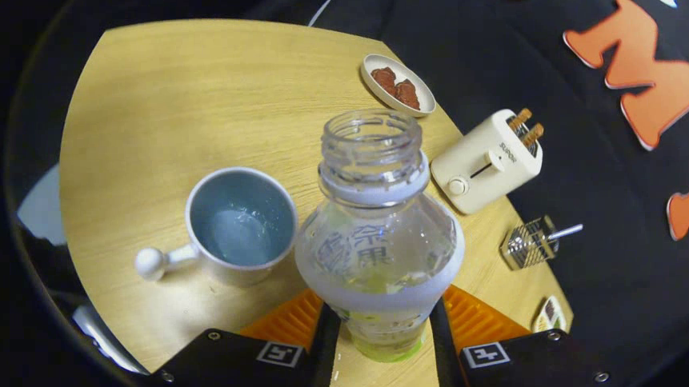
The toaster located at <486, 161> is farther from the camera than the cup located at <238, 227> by eleven centimetres.
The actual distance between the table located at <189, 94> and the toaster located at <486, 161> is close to thirty-nine centimetres.
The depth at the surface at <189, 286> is sixteen centimetres.
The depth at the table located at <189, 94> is twenty-four centimetres.
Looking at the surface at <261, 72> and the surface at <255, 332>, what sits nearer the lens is the surface at <255, 332>.
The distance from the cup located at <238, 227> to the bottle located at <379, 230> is sixteen centimetres.
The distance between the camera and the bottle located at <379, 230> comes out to eight centimetres.
